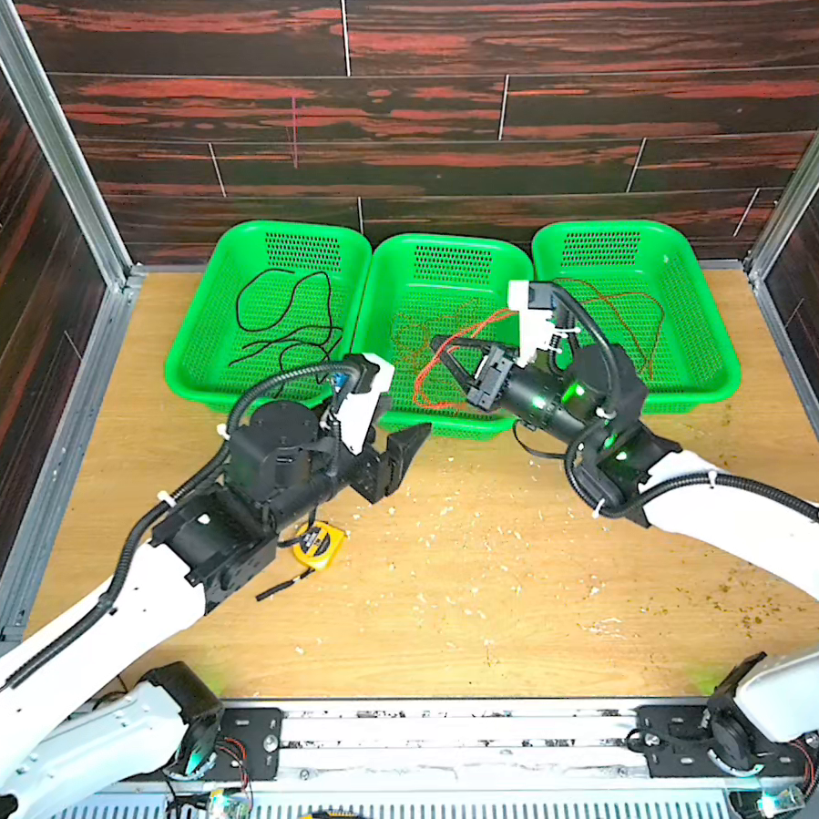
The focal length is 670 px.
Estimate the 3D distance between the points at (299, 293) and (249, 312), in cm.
9.2
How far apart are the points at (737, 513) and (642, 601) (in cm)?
38.6
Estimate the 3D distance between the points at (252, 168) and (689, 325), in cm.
74.7
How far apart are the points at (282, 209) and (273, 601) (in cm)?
62.3
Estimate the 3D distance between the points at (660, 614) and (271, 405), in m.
0.596
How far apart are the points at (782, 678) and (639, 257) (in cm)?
74.7
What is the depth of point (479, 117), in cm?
99.7
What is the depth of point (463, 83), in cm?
95.2
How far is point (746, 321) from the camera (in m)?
1.160
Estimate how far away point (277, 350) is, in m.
1.102
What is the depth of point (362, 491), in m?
0.669
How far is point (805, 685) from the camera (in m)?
0.561
